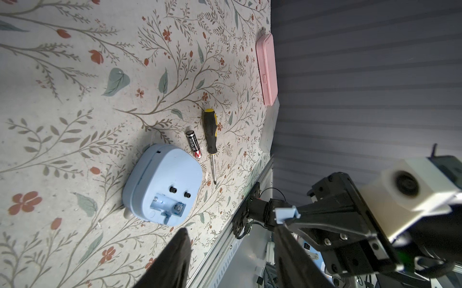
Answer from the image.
The battery at (x=194, y=144), left of the hand or right of it? Answer: Hmm, left.
Sideways move to line up with the alarm at (x=162, y=184), please. I need it in millimeters. Answer: Estimate: 79 millimetres left.
Lateral offset direction of the screwdriver at (x=210, y=132) relative to the TCP: left or right? Answer: left
Measured only along the gripper's pointing direction, how far away from the fingertips is the battery at (x=194, y=144) (millimeters)? Answer: 178 millimetres.
The alarm at (x=162, y=184) — how far ahead of the fingertips along the approach axis (millimeters)? Answer: About 86 millimetres, forward only.
